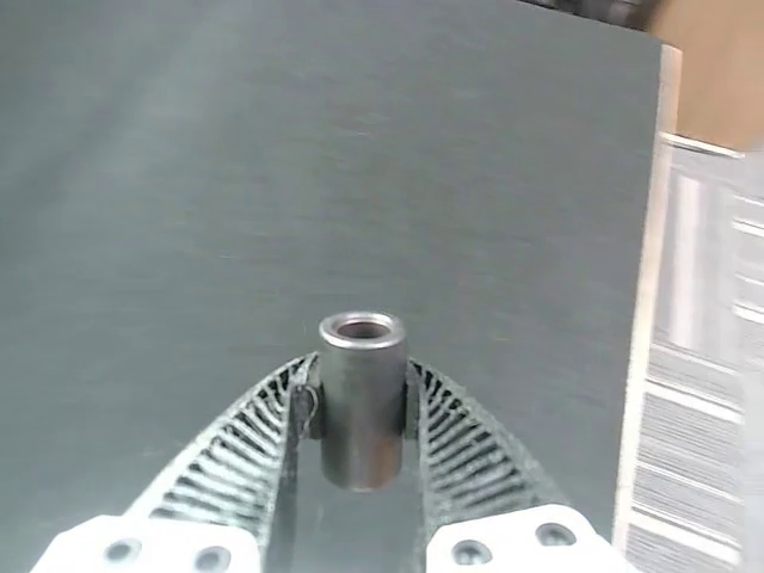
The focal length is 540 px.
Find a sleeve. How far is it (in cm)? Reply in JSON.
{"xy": [362, 412], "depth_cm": 11.9}
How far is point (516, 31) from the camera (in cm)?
36.5
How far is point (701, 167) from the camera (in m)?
1.10
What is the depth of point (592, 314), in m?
0.25
